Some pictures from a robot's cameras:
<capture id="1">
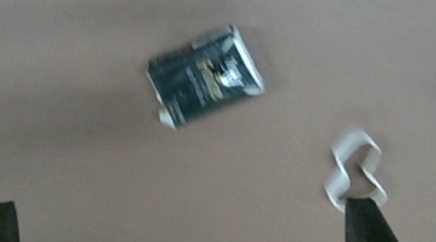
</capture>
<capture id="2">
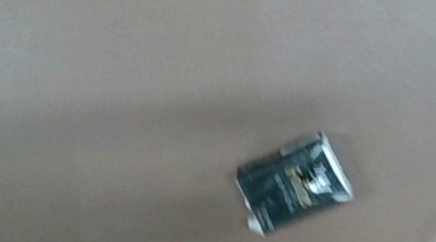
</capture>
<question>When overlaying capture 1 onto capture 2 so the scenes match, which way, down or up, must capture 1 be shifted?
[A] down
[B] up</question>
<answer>[A]</answer>
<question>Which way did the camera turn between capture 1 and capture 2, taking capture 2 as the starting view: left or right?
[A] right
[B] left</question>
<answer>[A]</answer>
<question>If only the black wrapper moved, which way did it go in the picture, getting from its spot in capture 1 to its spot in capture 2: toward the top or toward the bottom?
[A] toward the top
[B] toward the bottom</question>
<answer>[B]</answer>
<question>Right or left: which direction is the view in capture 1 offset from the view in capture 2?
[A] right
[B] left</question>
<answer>[A]</answer>
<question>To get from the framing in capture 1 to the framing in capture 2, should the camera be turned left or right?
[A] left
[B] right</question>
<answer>[A]</answer>
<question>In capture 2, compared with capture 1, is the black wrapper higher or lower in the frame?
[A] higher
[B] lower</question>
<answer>[B]</answer>
